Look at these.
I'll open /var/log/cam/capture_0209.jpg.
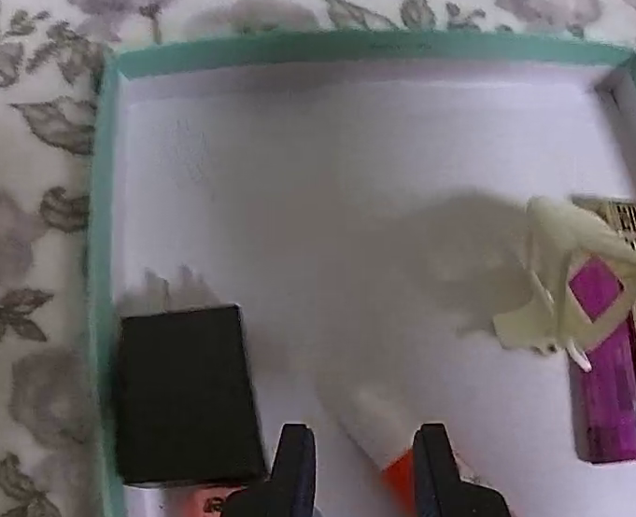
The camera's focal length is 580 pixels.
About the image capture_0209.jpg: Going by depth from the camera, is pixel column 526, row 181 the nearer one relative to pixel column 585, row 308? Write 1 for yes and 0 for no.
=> 0
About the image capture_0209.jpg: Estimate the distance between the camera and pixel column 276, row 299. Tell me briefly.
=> 19.6 centimeters, roughly.
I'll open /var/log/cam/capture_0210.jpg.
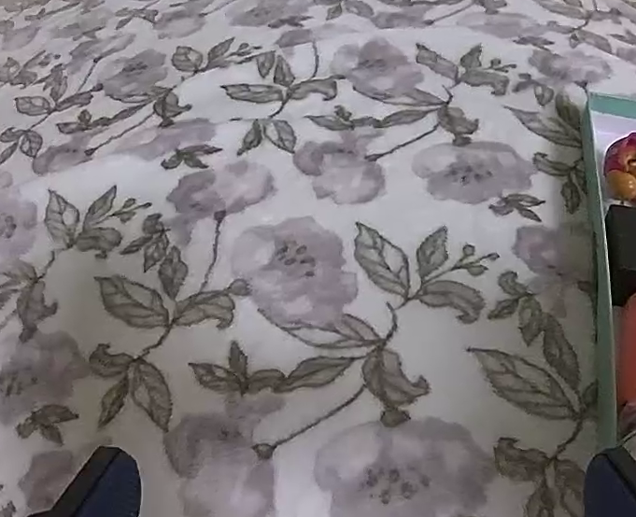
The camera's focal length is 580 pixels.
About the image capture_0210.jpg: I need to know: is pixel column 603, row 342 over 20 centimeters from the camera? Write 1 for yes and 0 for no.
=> 1
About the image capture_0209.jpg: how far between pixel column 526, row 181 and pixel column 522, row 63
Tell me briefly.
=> 5.6 centimeters
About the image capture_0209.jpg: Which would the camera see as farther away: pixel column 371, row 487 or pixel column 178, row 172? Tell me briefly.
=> pixel column 178, row 172
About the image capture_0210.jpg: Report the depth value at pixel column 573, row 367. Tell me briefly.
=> Approximately 26.1 centimeters.
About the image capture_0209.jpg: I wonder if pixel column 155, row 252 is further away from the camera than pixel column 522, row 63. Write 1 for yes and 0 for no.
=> 0
